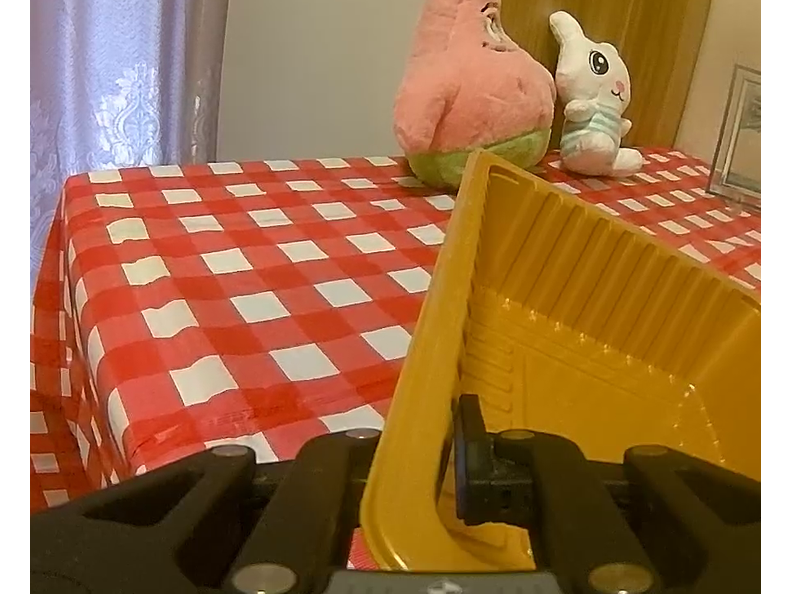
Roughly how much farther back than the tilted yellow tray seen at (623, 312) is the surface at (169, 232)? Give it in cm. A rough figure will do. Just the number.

7

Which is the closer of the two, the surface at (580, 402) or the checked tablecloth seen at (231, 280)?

surface at (580, 402)

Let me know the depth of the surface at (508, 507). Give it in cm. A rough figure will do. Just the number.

10

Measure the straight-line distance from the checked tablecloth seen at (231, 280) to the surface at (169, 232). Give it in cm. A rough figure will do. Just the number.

7

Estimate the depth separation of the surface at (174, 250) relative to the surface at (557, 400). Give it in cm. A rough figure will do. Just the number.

10

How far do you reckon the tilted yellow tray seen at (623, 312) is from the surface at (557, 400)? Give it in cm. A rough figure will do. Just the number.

9

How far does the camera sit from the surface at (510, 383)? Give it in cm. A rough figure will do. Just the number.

27

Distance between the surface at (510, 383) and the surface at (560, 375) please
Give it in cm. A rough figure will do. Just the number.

4

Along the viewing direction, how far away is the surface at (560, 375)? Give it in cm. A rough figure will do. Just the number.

29

